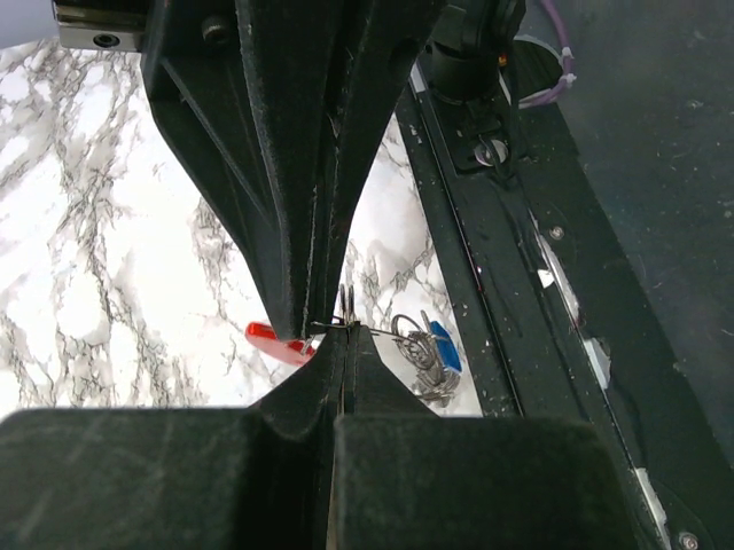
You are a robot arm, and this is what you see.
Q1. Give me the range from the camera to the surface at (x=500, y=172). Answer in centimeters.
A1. Roughly 40.8 centimeters.

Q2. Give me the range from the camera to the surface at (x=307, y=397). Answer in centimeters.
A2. Roughly 8.7 centimeters.

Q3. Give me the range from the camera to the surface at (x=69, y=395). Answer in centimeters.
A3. Roughly 38.6 centimeters.

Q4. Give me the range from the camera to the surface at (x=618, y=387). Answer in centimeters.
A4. Roughly 33.7 centimeters.

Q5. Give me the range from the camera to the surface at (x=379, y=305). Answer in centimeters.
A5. Roughly 38.5 centimeters.

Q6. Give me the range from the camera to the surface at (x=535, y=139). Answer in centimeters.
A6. Roughly 42.6 centimeters.

